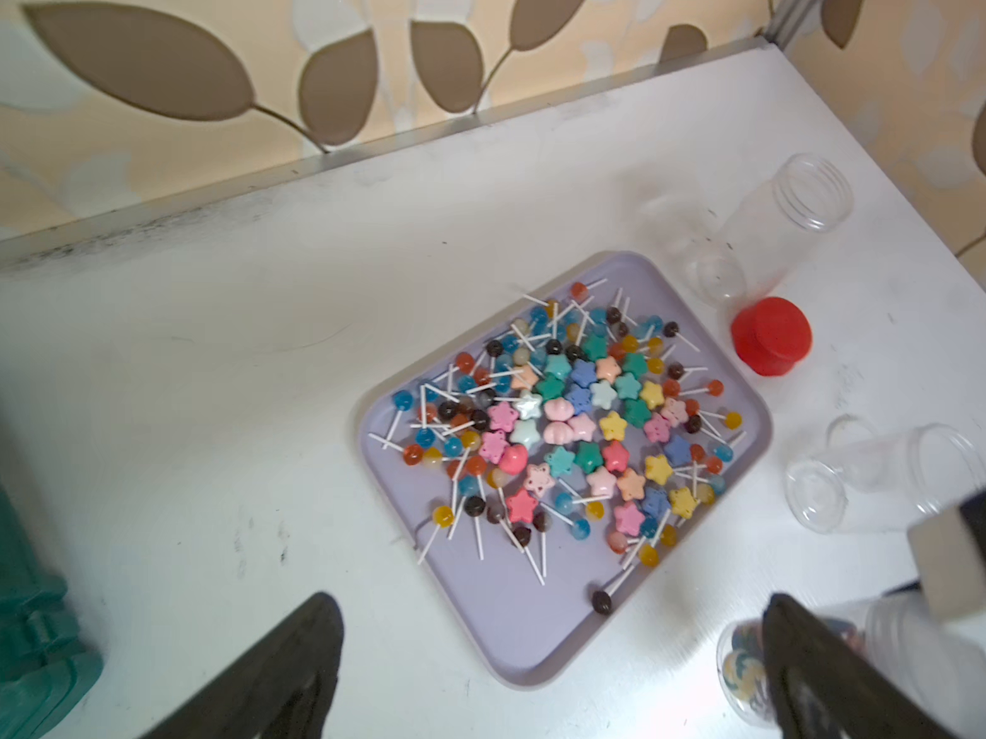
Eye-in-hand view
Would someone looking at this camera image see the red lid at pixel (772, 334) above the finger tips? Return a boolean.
True.
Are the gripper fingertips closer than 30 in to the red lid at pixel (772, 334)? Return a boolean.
True
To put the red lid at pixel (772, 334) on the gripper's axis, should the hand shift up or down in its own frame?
Down.
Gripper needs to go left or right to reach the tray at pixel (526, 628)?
Left.
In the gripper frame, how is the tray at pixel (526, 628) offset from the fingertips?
0.8 in to the left, 7.6 in down, 5.1 in forward.
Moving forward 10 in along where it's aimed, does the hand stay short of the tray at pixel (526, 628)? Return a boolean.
False
